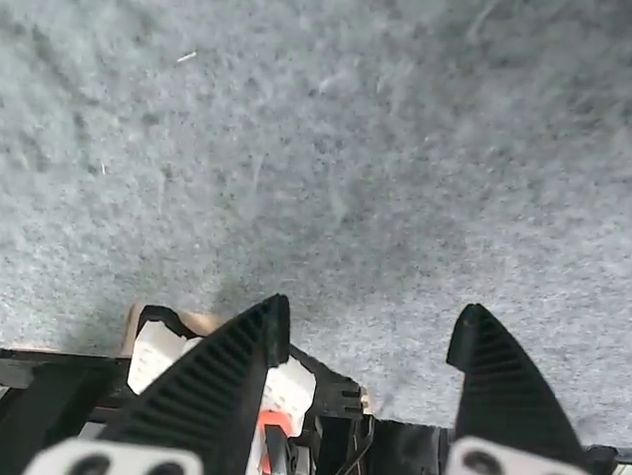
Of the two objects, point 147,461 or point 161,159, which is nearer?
point 147,461

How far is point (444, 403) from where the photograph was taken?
24.7 centimetres

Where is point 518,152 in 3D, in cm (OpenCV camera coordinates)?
(6.7, -2.8, 14.8)

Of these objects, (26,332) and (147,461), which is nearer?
(147,461)

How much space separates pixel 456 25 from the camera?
129 millimetres

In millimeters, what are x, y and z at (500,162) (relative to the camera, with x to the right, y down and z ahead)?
(63, -26, 152)

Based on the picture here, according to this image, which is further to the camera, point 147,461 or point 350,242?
point 350,242

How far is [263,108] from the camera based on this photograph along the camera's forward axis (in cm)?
15.6

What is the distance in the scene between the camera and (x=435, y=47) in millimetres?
133

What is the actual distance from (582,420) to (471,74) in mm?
196

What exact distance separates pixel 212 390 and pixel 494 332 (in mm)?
67

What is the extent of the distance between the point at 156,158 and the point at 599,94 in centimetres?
15.5

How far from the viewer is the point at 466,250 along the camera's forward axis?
0.178m

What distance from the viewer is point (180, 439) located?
0.083 m

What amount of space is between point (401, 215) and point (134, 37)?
0.112 metres

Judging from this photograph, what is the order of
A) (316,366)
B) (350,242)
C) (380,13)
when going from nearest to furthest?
(380,13) < (350,242) < (316,366)

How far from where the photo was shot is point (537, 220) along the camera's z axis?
0.163 m

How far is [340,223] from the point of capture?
181 mm

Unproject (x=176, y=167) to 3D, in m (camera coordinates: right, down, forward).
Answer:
(-0.055, -0.028, 0.180)

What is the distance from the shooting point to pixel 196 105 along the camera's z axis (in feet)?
0.528

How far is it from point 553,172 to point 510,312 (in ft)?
0.231

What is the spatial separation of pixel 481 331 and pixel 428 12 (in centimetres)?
8.9

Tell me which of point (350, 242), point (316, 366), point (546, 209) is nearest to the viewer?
point (546, 209)
